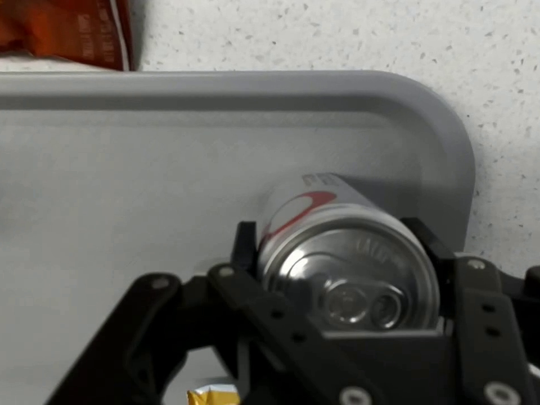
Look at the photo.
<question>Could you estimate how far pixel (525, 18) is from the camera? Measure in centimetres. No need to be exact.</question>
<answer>20 cm</answer>
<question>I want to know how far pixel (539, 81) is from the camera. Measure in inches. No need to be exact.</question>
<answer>8 in</answer>
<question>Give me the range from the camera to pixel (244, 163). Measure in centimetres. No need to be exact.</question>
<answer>23 cm</answer>
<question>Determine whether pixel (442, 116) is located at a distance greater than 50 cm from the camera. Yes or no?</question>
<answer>no</answer>
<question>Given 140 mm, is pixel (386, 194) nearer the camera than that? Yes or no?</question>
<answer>no</answer>
